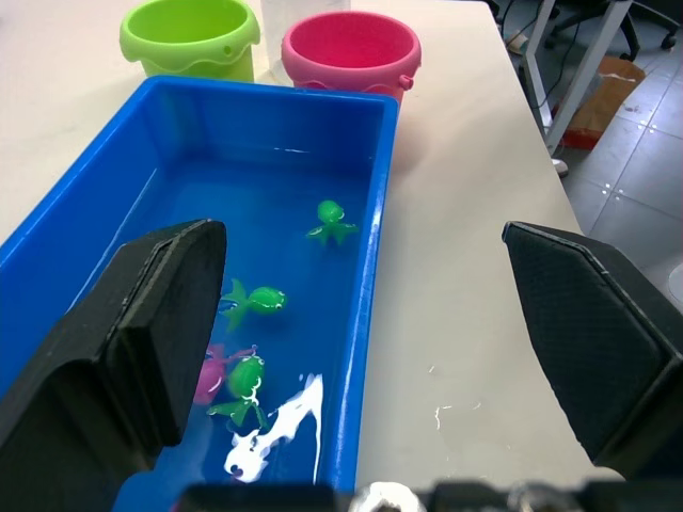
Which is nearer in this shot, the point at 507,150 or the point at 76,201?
the point at 76,201

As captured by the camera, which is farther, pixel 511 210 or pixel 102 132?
pixel 511 210

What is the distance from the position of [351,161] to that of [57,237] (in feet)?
0.680

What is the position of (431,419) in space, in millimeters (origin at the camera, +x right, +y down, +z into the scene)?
(49, 93, 231)

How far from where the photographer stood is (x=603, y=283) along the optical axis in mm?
67

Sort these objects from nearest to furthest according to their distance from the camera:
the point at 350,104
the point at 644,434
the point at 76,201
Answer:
1. the point at 644,434
2. the point at 76,201
3. the point at 350,104

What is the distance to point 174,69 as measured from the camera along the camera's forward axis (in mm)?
332

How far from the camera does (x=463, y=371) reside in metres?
0.250

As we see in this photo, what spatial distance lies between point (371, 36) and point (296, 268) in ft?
0.761

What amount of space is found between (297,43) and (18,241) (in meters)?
0.256

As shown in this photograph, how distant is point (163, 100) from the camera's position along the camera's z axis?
316mm

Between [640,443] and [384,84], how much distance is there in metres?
0.296

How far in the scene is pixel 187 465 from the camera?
0.204 m

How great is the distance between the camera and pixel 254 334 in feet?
0.812

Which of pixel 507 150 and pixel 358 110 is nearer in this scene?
pixel 358 110

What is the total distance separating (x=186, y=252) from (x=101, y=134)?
25.2 cm

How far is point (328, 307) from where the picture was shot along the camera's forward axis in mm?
264

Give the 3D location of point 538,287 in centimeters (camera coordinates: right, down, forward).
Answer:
(4.0, 0.7, 8.6)

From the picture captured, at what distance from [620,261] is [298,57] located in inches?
11.89

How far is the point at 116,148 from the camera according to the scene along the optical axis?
275 mm

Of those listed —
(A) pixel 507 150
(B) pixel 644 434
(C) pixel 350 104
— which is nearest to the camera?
(B) pixel 644 434

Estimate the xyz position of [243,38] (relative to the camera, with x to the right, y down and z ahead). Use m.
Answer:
(-0.083, -0.180, 0.347)

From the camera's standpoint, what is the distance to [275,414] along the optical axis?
22.0cm
